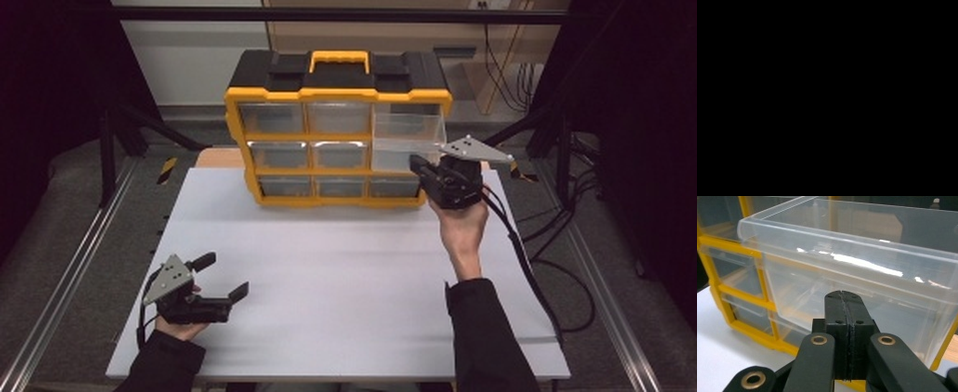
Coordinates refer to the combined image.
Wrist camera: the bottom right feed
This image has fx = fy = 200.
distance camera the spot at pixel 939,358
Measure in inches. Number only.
8.6
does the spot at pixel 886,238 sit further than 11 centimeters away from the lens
Yes
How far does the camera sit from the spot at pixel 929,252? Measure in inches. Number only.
2.8
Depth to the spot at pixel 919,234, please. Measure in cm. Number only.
13.8
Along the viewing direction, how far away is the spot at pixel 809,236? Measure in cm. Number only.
9.2
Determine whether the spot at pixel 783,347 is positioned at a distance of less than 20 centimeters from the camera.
No
